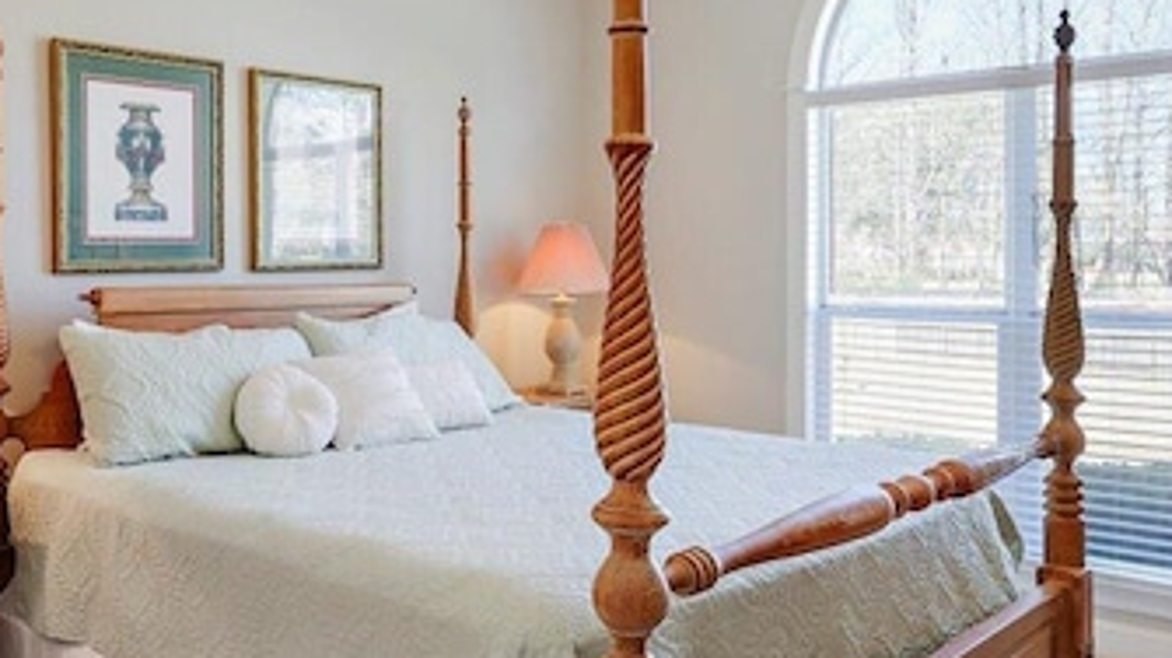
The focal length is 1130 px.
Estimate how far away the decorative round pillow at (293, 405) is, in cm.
298.2
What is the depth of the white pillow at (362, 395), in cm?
320.1
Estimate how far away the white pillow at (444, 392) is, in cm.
345.2
